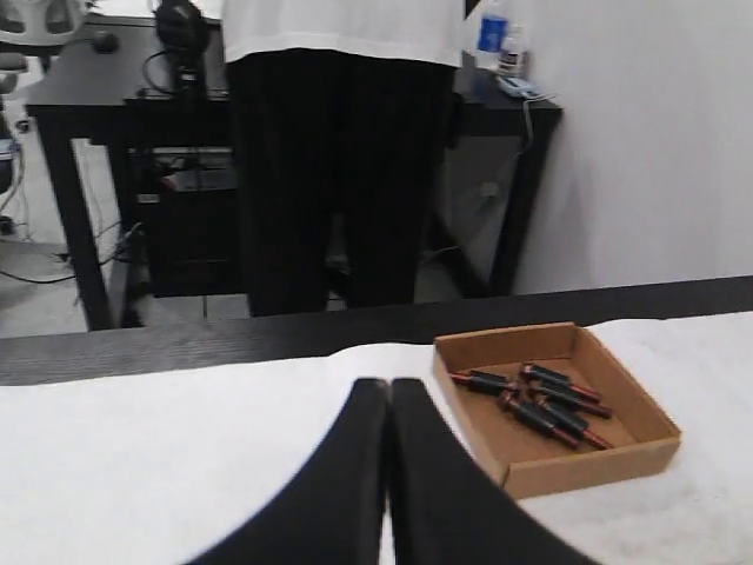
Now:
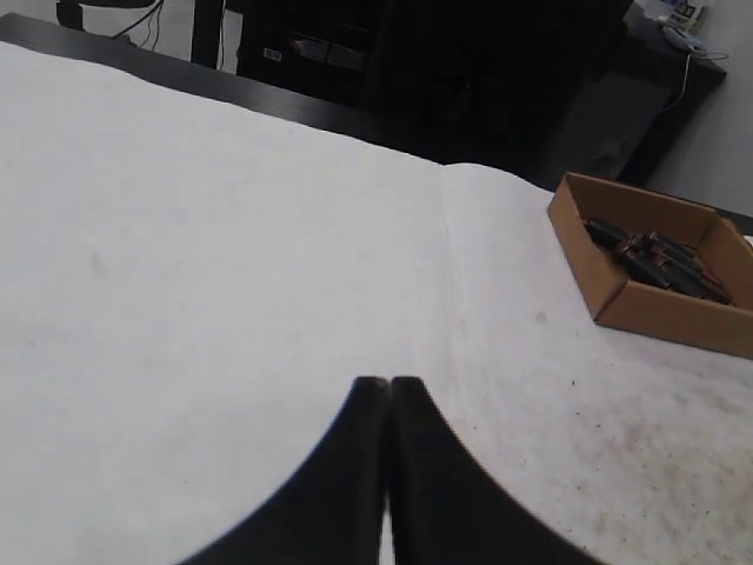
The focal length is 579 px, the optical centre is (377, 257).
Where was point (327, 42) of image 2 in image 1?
[198, 169]
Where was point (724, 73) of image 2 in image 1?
[559, 109]
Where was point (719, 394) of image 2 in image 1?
[619, 538]
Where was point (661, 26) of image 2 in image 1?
[494, 75]
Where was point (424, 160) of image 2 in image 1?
[307, 359]
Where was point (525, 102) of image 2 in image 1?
[393, 215]
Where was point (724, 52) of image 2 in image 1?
[553, 92]
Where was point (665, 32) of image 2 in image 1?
[499, 82]
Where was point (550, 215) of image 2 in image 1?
[434, 376]
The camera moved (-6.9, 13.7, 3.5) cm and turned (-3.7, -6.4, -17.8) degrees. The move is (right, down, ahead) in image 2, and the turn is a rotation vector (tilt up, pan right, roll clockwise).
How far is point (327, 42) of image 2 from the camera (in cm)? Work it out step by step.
Same point in image 1: (198, 169)
Lens distortion: small
With the camera's turn undone = (198, 169) rotated by (3.7, 6.4, 17.8) degrees = (304, 93)
Shift in y = 93 - 42 = 51 px
Pixels from centre = 93 - 257 = -164 px
Depth = (focal length · move down - pixels from centre · move ahead) / shift = (579 · 13.7 - (-164) · 3.5) / 51 = (7932.3 - (-574)) / 51 = 8506.3 / 51 = 166.8 cm
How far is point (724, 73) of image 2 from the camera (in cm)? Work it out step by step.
Same point in image 1: (559, 109)
Lens distortion: small
With the camera's turn undone = (559, 109) rotated by (3.7, 6.4, 17.8) degrees = (681, 139)
Shift in y = 139 - 73 = 66 px
Pixels from centre = 139 - 257 = -118 px
Depth = (focal length · move down - pixels from centre · move ahead) / shift = (579 · 13.7 - (-118) · 3.5) / 66 = (7932.3 - (-413)) / 66 = 8345.3 / 66 = 126.4 cm
